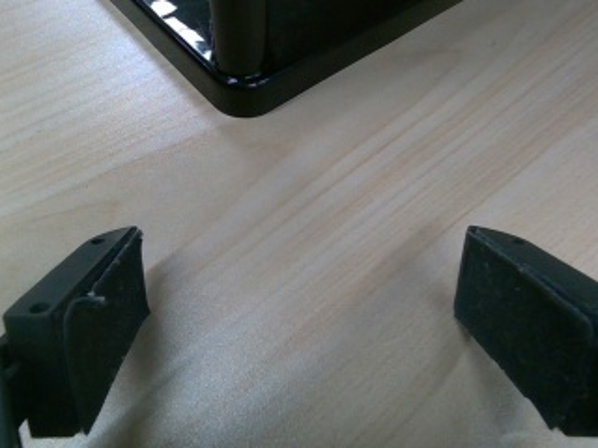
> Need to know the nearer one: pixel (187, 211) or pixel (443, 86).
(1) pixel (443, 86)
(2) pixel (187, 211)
(2) pixel (187, 211)
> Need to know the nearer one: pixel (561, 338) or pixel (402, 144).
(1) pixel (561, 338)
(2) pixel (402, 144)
(1) pixel (561, 338)
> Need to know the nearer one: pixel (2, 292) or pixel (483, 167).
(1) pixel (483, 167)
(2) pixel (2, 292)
(2) pixel (2, 292)
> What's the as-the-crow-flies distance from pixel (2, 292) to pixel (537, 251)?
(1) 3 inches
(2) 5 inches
(2) 5 inches
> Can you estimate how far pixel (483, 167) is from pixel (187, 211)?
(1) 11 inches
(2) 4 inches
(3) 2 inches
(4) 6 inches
(2) 4 inches
